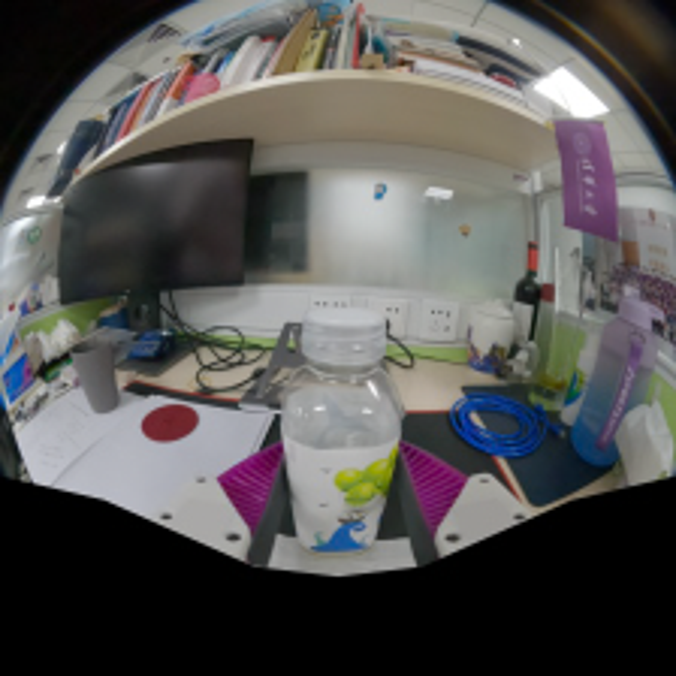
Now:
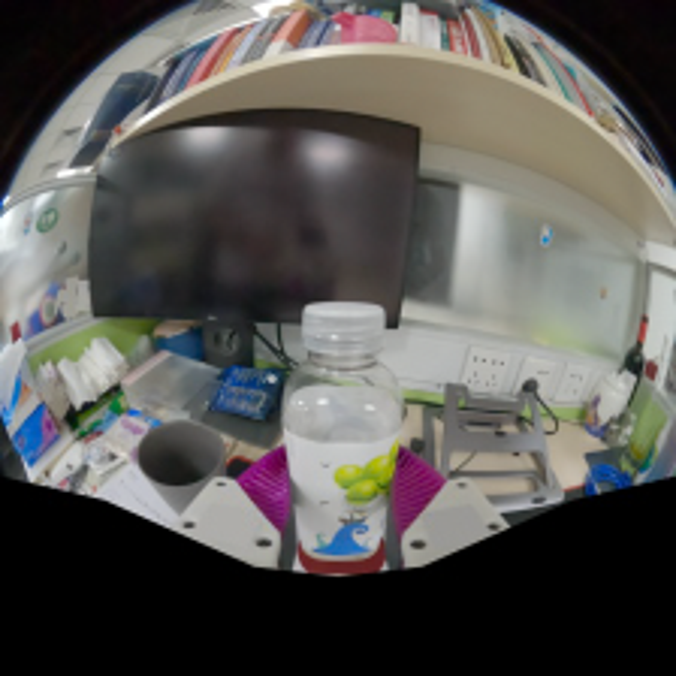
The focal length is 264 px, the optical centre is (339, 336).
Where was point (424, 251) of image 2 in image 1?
[269, 228]
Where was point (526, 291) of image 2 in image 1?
[363, 243]
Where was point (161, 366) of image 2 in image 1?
[100, 334]
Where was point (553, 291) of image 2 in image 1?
[395, 238]
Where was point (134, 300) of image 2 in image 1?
[85, 287]
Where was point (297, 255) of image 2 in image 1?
[174, 242]
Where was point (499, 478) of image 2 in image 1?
hidden
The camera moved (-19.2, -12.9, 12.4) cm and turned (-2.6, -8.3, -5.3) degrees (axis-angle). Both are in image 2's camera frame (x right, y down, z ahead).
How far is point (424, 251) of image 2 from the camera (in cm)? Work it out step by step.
Match in image 1: (269, 228)
Lens distortion: too large to triangulate
Depth ~ 40.9 cm
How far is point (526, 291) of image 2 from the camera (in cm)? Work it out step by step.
Match in image 1: (363, 243)
Lens distortion: too large to triangulate
Depth ~ 38.1 cm
